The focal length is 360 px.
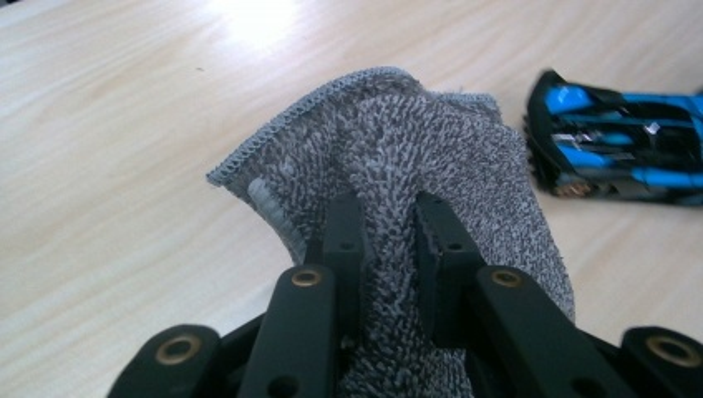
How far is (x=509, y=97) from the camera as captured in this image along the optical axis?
241mm

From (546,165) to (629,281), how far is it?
78 millimetres

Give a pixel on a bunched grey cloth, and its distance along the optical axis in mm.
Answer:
[413,158], 107 mm

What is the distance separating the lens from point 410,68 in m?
0.247

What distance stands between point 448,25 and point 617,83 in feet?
0.409

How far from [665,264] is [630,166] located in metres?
0.060

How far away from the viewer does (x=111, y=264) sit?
7.41 inches

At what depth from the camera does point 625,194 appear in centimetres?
20.3

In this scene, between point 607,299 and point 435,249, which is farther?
point 607,299

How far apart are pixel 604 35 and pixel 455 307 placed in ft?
0.956

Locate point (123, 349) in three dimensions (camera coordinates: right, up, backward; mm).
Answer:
(-111, -73, -173)

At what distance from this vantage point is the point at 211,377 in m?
0.054

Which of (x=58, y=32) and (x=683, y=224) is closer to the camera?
(x=683, y=224)

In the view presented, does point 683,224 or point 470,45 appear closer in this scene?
point 683,224

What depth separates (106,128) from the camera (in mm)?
220

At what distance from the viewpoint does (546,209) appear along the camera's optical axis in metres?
0.210

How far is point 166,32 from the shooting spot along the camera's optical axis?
25.3 centimetres

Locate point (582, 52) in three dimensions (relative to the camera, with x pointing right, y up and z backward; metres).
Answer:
(0.168, 0.107, -0.259)
